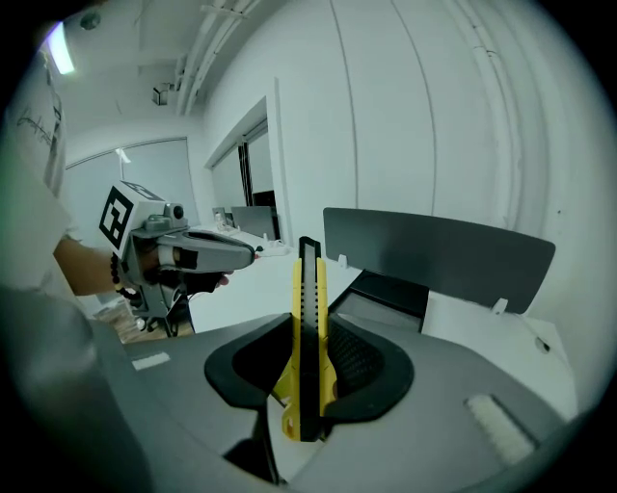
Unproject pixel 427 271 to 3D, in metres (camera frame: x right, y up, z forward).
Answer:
(0.371, -0.085, 0.385)

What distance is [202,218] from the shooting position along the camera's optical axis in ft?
7.497

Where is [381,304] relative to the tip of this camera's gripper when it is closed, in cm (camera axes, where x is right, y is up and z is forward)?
(18.2, -9.7, 21.8)

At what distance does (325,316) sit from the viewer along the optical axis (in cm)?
11.3

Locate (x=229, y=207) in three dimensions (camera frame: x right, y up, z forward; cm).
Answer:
(-120.0, 55.2, 198.5)

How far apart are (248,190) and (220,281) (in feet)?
5.184

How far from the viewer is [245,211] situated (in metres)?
1.161

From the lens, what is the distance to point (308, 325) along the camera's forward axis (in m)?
0.112

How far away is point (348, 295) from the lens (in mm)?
371

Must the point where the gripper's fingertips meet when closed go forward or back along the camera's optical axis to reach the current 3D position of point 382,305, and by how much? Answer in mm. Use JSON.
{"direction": "forward", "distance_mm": 215}

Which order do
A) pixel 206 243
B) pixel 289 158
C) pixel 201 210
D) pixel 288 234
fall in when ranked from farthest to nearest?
pixel 201 210
pixel 288 234
pixel 289 158
pixel 206 243

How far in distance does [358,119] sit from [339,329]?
0.701m

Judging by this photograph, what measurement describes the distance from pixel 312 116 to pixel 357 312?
0.840 meters

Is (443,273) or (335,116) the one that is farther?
(335,116)

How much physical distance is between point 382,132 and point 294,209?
612mm

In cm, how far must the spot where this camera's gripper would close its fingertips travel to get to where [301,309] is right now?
1.1

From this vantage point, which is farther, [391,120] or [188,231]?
[391,120]

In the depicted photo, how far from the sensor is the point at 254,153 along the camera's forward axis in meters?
1.272

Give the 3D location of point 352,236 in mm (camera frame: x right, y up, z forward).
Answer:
(160, 30, 540)

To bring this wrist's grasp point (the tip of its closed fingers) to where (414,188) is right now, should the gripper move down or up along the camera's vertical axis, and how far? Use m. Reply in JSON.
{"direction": "up", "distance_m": 0.253}

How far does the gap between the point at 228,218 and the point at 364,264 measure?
2.252 metres

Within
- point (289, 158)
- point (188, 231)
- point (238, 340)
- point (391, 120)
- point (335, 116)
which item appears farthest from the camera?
point (289, 158)

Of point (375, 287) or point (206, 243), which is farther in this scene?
point (375, 287)

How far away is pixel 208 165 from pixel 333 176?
2547 mm

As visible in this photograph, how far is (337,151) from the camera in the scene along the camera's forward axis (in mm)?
578

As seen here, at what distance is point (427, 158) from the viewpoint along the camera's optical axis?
1.209ft

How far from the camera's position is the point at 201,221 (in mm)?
2286
